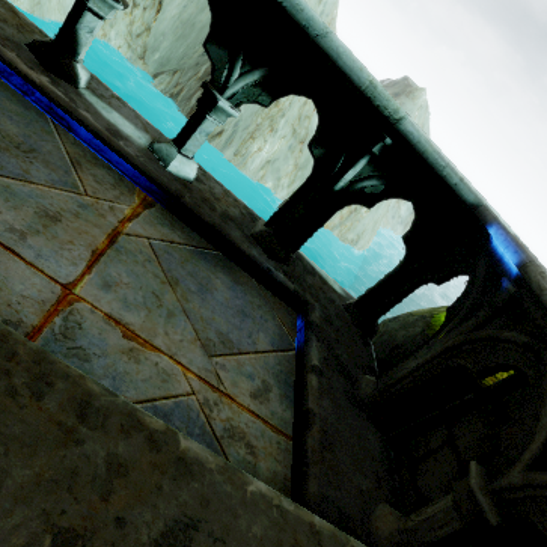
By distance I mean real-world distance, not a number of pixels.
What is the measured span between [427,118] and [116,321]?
1559 inches

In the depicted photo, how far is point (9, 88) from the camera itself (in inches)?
112

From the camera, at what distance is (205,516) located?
1408mm

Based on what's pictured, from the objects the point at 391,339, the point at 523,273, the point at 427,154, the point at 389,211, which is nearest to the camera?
the point at 523,273

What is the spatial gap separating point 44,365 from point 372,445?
1.97 metres

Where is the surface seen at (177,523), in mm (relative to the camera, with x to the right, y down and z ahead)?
(-276, 719, 1324)

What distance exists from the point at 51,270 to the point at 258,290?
150 cm

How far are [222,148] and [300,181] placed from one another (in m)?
4.33

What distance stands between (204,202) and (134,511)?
236cm

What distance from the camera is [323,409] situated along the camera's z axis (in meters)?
2.62

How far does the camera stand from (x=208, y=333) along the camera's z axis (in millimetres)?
2573

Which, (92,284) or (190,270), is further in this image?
(190,270)

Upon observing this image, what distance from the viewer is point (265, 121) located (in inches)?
879

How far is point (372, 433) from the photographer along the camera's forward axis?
2824mm

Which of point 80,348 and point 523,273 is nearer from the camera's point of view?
point 80,348

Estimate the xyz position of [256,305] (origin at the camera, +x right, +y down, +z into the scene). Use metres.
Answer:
(-0.11, 0.22, 3.16)

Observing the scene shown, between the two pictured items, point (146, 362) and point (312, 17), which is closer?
point (146, 362)

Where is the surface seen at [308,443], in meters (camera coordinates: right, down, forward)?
(0.17, 0.86, 2.34)

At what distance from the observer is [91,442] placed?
51.9 inches

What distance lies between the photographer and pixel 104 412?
142cm

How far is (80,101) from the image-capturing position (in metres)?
3.06

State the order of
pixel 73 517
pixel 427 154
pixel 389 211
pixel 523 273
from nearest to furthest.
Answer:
1. pixel 73 517
2. pixel 523 273
3. pixel 427 154
4. pixel 389 211

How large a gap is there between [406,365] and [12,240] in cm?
223
